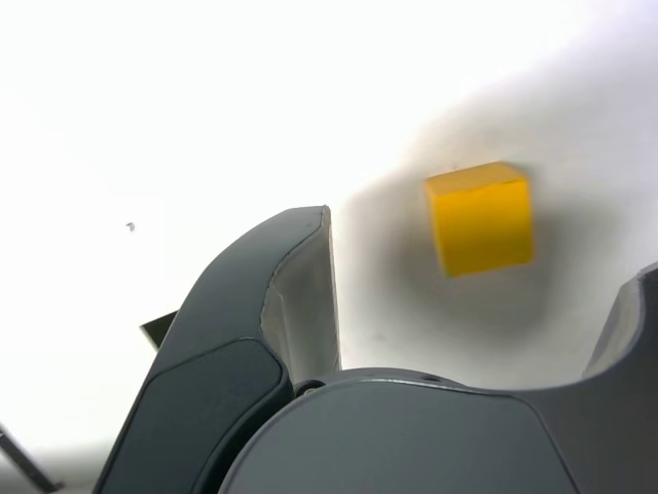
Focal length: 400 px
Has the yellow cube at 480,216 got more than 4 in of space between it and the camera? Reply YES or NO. YES
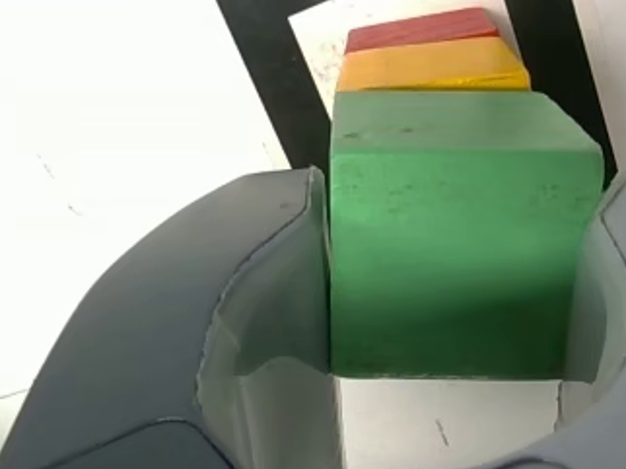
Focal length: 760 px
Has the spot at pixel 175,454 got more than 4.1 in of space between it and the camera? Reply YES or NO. NO
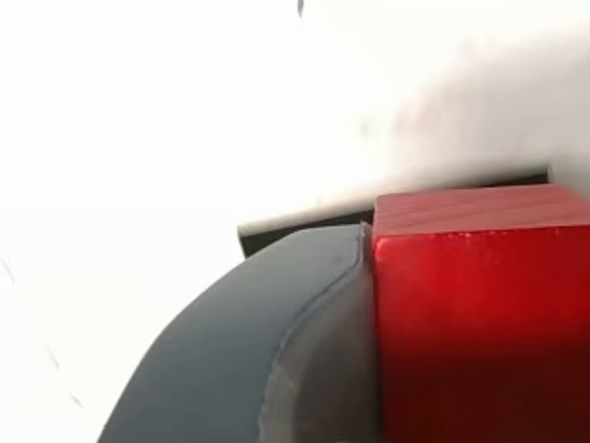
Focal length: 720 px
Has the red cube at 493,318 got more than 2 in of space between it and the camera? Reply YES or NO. YES
